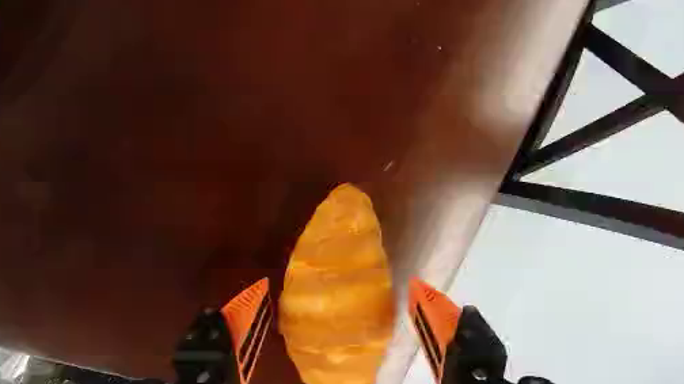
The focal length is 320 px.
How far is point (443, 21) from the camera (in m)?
0.19
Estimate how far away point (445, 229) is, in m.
0.22
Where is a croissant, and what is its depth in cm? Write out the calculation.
Location: (337, 293)
Edges: (281, 295), (392, 301)
Size in the image = √((392 − 281)² + (301 − 295)²) = 111 px
Actual size ≈ 6.1 cm
Distance from the camera = focal length × actual size / size in the image = 320 × 6.1 / 111 = 17.6 cm
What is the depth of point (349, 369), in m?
0.18
